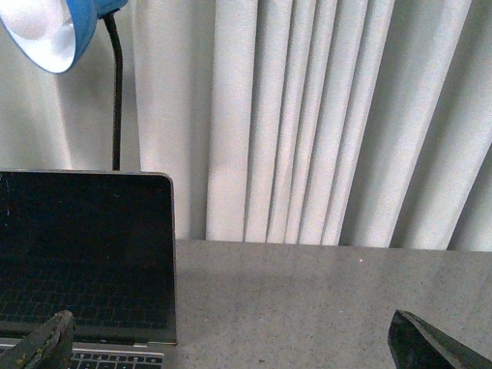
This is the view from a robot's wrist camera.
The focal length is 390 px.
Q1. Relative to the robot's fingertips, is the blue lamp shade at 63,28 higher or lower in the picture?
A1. Higher.

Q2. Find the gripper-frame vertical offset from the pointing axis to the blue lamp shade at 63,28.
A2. Up 6.0 cm.

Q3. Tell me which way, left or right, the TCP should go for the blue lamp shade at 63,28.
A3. Left.

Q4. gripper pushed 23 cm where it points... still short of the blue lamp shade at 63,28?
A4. Yes.

